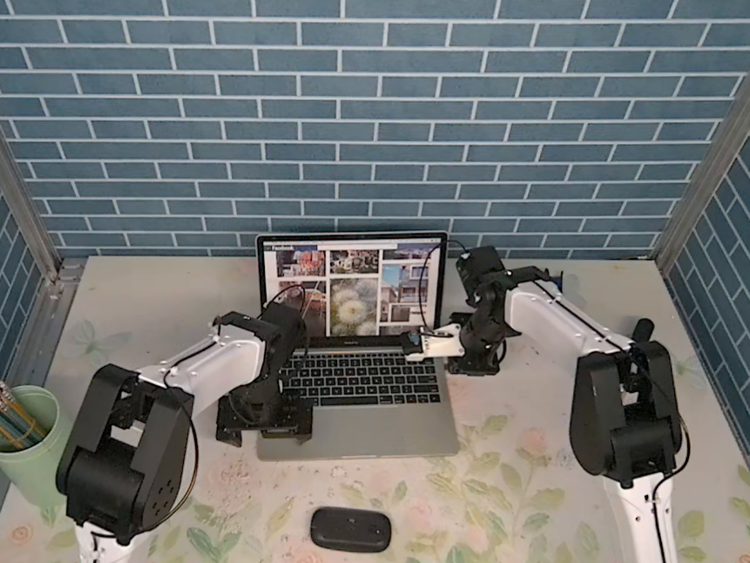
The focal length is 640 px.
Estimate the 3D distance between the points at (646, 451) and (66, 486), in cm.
55.0
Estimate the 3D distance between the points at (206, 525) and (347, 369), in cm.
33.1
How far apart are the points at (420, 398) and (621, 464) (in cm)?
41.2
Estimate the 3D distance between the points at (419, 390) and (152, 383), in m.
0.55
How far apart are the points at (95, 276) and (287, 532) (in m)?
0.64
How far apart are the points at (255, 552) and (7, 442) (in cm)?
36.5
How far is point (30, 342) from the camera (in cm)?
117.3
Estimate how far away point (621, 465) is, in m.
0.65
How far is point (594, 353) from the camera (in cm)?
66.1
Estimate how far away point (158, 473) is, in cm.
54.2
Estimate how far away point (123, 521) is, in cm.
55.1
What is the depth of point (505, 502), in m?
0.93
